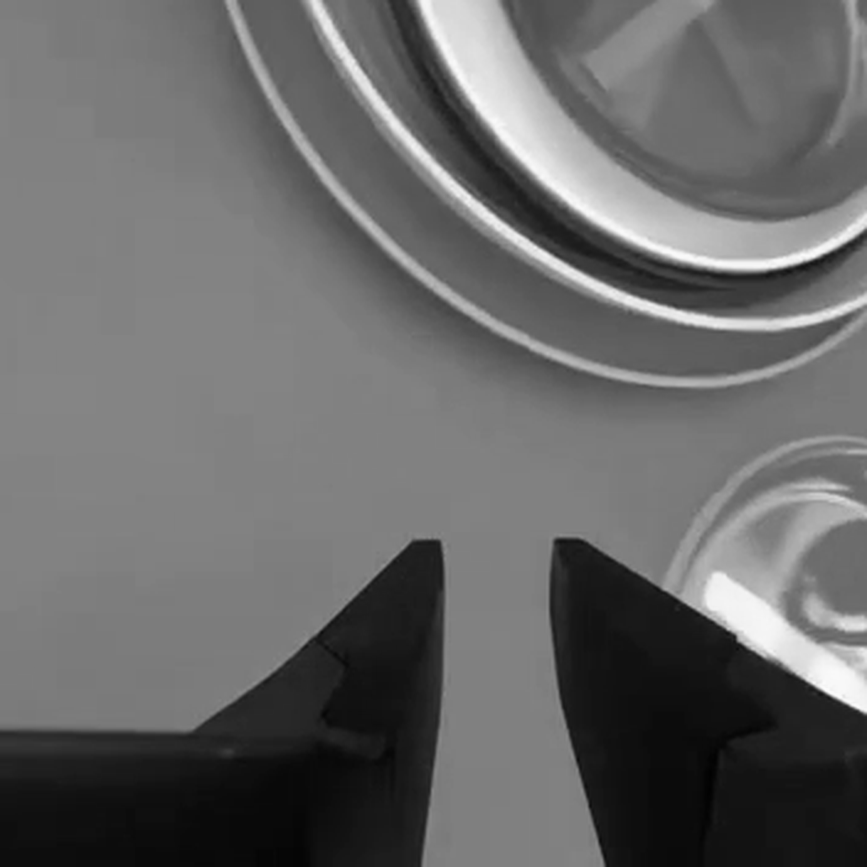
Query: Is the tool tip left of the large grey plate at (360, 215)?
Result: no
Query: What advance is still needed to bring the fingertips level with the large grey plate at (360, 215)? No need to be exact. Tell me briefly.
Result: Looks like 0.11 meters.
